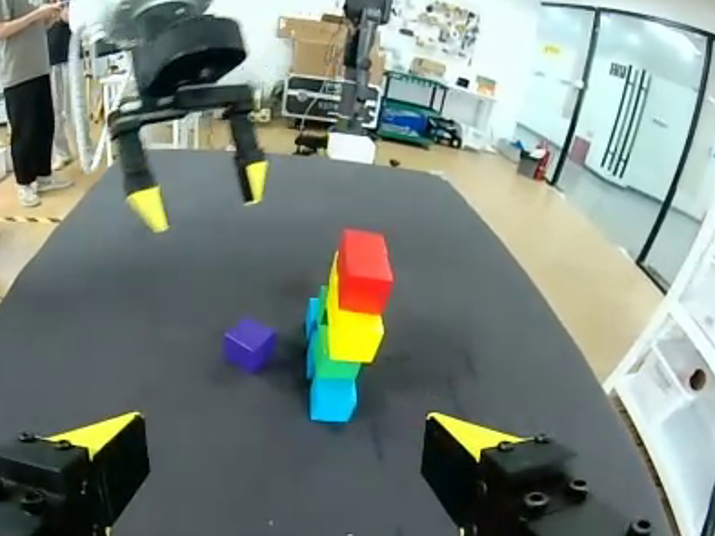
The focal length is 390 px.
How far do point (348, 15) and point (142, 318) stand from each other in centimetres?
257.4

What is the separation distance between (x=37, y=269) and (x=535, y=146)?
17.379 ft

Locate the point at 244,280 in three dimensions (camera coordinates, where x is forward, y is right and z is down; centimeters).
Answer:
(40.2, -12.1, 1.3)

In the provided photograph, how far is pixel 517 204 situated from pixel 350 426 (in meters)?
3.433

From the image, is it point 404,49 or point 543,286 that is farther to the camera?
point 404,49

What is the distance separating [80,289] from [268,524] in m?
0.304

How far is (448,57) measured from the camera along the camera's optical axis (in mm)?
4151

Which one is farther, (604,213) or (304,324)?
(604,213)

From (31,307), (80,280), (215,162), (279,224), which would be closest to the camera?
(31,307)

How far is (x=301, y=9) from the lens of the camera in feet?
11.381

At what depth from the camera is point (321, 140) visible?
10.722ft

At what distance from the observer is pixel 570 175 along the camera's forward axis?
13.506 ft

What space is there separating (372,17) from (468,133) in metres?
2.776

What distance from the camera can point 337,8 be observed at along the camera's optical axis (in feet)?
11.559

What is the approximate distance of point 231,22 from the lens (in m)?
0.231

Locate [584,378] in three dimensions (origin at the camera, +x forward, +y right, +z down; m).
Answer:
(0.382, 0.272, 0.124)

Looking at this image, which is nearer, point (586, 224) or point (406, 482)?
point (406, 482)

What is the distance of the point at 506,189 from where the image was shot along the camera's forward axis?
11.635 feet

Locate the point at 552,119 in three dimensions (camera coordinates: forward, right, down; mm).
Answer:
(4235, 2556, -1904)

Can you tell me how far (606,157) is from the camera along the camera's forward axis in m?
3.540

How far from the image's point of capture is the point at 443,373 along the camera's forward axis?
1.148 ft

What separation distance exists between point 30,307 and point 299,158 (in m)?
0.574

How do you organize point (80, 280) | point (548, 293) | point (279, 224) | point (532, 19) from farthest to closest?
point (532, 19) > point (548, 293) > point (279, 224) > point (80, 280)
